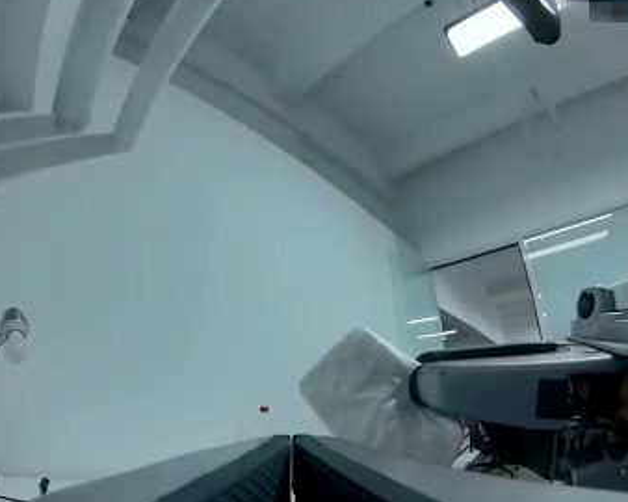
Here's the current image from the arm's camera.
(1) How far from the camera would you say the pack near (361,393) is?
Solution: ~0.5 ft
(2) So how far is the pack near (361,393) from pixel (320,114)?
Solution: ~8.9 ft
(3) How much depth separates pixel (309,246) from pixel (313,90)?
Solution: ~2.7 ft
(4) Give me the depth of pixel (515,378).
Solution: ~0.4 ft
